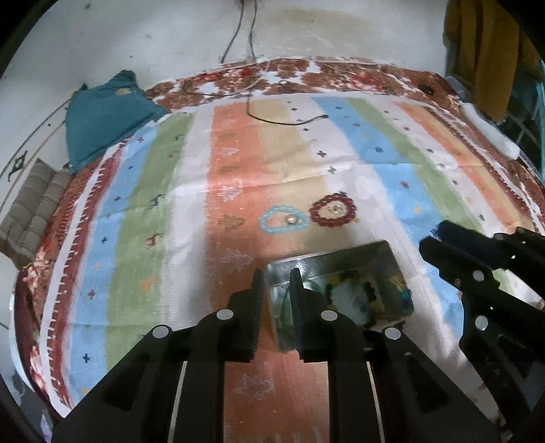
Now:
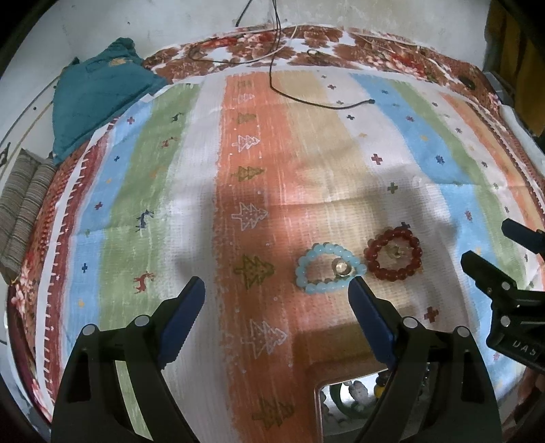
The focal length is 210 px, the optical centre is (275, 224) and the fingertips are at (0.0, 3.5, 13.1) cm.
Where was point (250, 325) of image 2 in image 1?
[227, 252]
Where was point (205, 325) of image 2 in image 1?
[196, 257]
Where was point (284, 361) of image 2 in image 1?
[250, 275]
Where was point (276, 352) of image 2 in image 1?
[244, 269]
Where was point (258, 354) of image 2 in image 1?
[231, 270]
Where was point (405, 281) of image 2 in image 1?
[341, 227]
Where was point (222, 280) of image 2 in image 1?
[210, 228]
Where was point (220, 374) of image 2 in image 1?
[204, 286]
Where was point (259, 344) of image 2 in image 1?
[232, 263]
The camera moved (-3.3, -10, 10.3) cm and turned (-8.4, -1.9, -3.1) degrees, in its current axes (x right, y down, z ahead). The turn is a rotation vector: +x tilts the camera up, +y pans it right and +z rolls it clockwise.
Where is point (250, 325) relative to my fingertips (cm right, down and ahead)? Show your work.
Same point in image 1: (227, 252)
Lens distortion: too large to triangulate
Depth ~ 18.1 cm
Right of the camera ~ -2.4 cm
Down from the camera ~ 9.6 cm
Offset = (right, down, depth) - fingertips = (-2.4, 9.6, 18.1) - (0.0, 3.5, 13.1) = (-2.4, 6.1, 5.0) cm
Would the fingertips close on that exact spot? no
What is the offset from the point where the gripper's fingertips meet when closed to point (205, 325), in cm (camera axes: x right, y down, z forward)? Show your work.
Same point in image 1: (196, 257)
Lens distortion: too large to triangulate
Depth ~ 18.2 cm
Right of the camera ~ -6.9 cm
Down from the camera ~ 9.9 cm
Offset = (right, down, depth) - fingertips = (-6.9, 9.9, 18.2) - (0.0, 3.5, 13.1) = (-6.9, 6.4, 5.1) cm
Would the fingertips close on that exact spot? no
